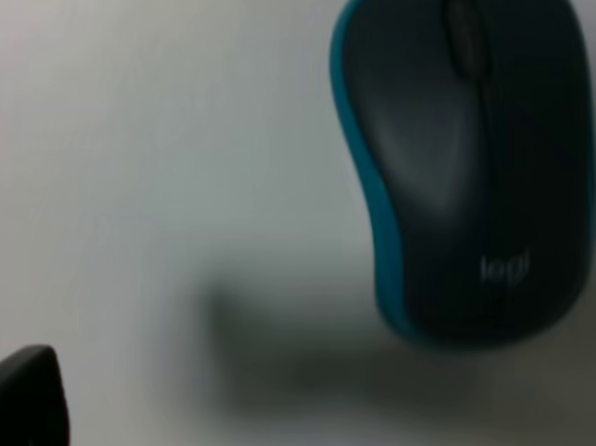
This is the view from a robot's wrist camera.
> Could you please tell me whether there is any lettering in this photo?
Yes, there is some light-coloured lettering in view.
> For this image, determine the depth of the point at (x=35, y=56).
172mm.
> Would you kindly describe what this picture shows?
A black computer mouse with blue sides and a "logi" logo rests on a pale surface, with blurry shadows nearby and a dark rounded tip at the lower left edge.
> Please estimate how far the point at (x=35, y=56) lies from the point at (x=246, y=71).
54mm.
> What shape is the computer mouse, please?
A rounded, elongated oval with curved-in sides
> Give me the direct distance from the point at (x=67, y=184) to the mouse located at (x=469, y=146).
108mm.
